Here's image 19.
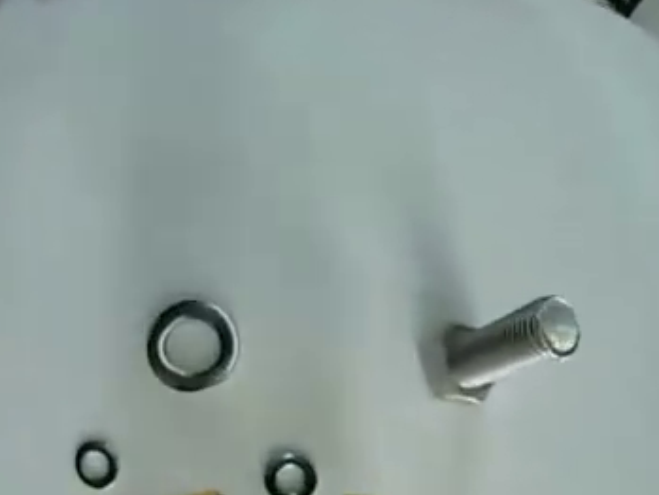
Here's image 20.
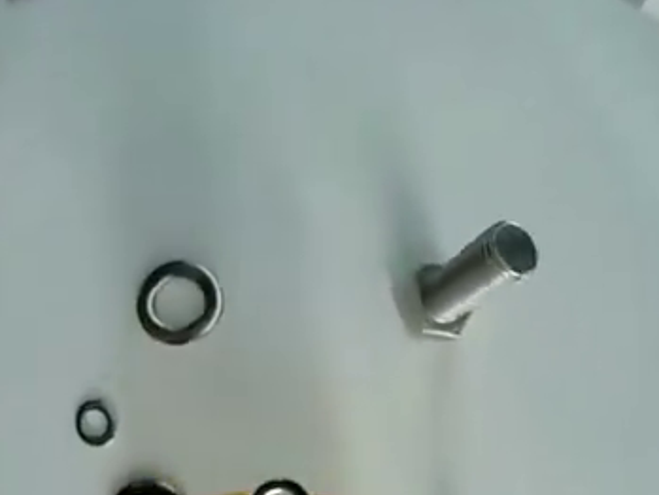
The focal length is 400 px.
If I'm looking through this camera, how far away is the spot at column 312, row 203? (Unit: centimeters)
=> 17.9cm
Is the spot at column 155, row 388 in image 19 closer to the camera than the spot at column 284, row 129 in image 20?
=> Yes
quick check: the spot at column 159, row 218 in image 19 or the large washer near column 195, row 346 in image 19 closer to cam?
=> The large washer near column 195, row 346 in image 19
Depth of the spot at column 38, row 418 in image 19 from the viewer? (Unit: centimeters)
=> 11.5cm
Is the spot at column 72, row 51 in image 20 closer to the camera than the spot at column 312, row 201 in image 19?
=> No
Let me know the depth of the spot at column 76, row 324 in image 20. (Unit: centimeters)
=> 14.1cm
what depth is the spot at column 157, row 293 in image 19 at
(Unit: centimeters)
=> 14.6cm
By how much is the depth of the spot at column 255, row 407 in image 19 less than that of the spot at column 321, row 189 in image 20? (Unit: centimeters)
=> 4.9cm
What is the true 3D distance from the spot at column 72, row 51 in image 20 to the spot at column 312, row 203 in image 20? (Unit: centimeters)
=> 19.4cm
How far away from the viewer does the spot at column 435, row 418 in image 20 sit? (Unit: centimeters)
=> 15.0cm
